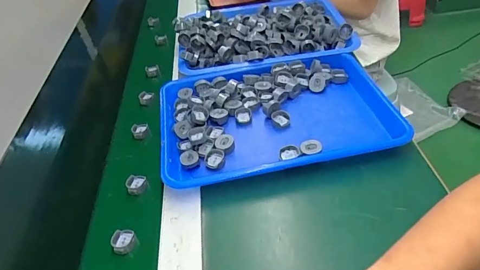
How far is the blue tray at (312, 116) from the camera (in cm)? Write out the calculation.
Endpoints: (159, 170), (408, 120)
Physical size ≈ 38.9 cm
Apparent size = sqrt((408 - 159)^2 + (170 - 120)^2) = 254 px
Focal length ≈ 370 px
Distance from the camera = focal length * physical size / apparent size = 370 * 38.9 / 254 = 56.7 cm
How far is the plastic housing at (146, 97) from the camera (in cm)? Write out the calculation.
Endpoints: (138, 97), (153, 97)
Physical size ≈ 2.9 cm
Apparent size = 153 - 138 = 15 px
Distance from the camera = focal length * physical size / apparent size = 370 * 2.9 / 15 = 71.5 cm
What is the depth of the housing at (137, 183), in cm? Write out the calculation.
Endpoints: (125, 185), (147, 185)
Physical size ≈ 3.2 cm
Apparent size = 147 - 125 = 22 px
Distance from the camera = focal length * physical size / apparent size = 370 * 3.2 / 22 = 53.8 cm
